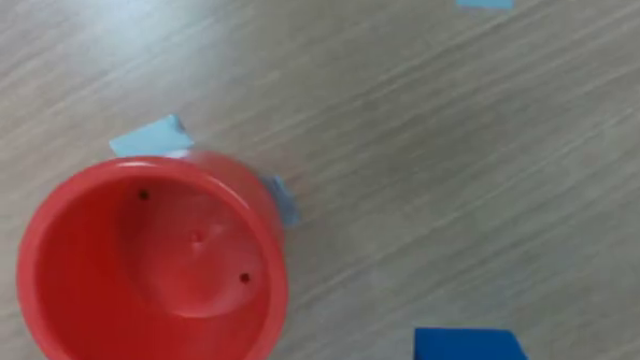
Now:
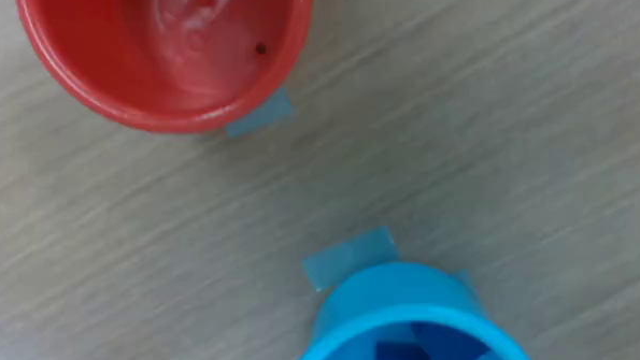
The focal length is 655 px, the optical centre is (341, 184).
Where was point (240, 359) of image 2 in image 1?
out of view
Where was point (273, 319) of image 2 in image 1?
out of view
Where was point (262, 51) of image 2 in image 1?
[246, 279]
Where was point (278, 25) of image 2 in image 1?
[262, 258]
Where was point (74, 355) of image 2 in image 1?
out of view
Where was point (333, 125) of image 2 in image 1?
[314, 339]
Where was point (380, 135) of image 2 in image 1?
[357, 348]
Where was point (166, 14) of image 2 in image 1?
[159, 248]
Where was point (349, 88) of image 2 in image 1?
[328, 307]
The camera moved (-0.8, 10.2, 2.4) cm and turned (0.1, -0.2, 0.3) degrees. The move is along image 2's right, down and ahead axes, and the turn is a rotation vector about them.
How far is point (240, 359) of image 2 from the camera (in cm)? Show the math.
In image 1: out of view, so can't triangulate
Depth by eye ≈ 32.0 cm
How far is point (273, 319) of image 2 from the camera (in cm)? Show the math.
In image 1: out of view, so can't triangulate
Depth by eye ≈ 31.5 cm
